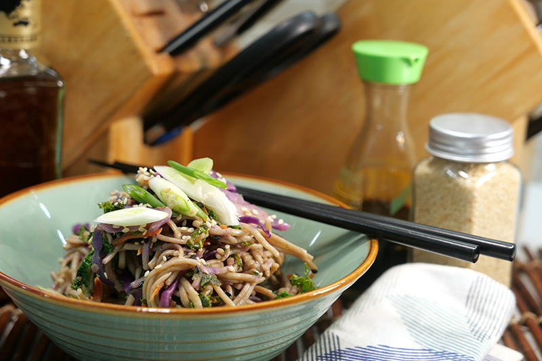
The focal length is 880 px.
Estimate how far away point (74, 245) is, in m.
0.458
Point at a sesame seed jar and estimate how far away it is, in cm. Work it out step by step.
Position in the image: (469, 186)
Endpoints: (462, 114), (475, 270)
Apparent span = sqrt((475 - 462)^2 + (270 - 114)^2) = 157 px
True span: about 9.0 cm
Depth = focal length * true span / apparent span = 880 * 9.0 / 157 = 50.4 cm
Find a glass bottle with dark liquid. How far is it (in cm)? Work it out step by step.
Position in the image: (383, 142)
Endpoints: (365, 288), (389, 40)
Apparent span = sqrt((389 - 365)^2 + (288 - 40)^2) = 249 px
True span: about 15.9 cm
Depth = focal length * true span / apparent span = 880 * 15.9 / 249 = 56.2 cm
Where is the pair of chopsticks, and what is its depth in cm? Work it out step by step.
Position in the image: (374, 224)
Endpoints: (89, 160), (513, 258)
Apparent span = sqrt((513 - 89)^2 + (258 - 160)^2) = 435 px
True span: about 21.9 cm
Depth = focal length * true span / apparent span = 880 * 21.9 / 435 = 44.3 cm
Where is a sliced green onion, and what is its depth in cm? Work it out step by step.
Position in the image: (202, 194)
Endpoints: (155, 165), (238, 220)
Apparent span = sqrt((238 - 155)^2 + (220 - 165)^2) = 100 px
True span: about 4.8 cm
Depth = focal length * true span / apparent span = 880 * 4.8 / 100 = 42.2 cm
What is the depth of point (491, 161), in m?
0.493
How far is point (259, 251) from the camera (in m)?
0.436
